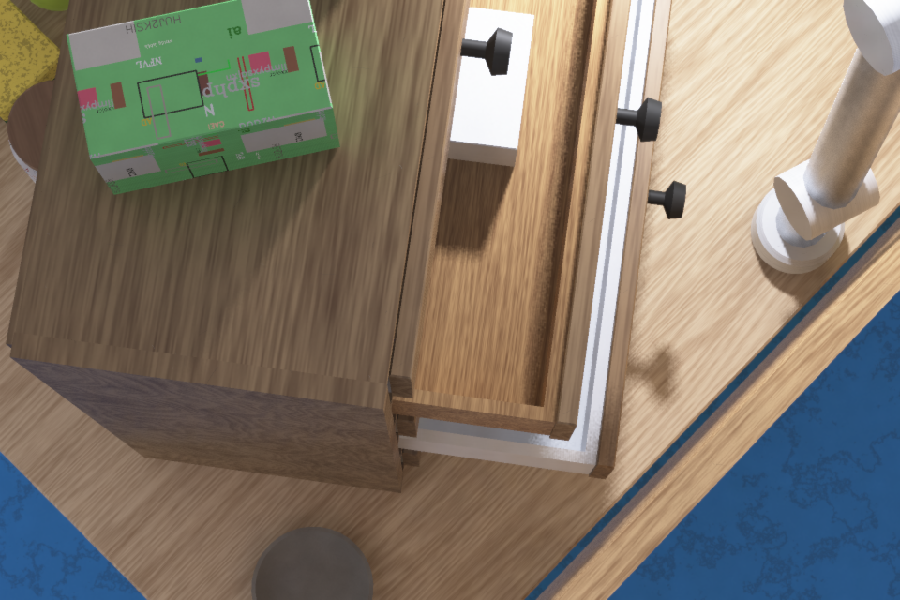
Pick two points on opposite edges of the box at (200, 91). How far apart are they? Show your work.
Actual span: about 12.2 cm
Edges: (82, 116), (322, 66)
Apparent span = sqrt((322 - 82)^2 + (116 - 66)^2) = 245 px
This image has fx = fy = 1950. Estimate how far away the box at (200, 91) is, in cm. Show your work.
Depth = focal length * actual span / apparent span = 1950 * 12.2 / 245 = 97.1 cm
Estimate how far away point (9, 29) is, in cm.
152.1
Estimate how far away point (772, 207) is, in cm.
149.2
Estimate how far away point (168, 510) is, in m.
1.481
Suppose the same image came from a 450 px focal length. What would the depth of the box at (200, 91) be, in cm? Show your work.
Depth = focal length * actual span / apparent span = 450 * 12.2 / 245 = 22.4 cm
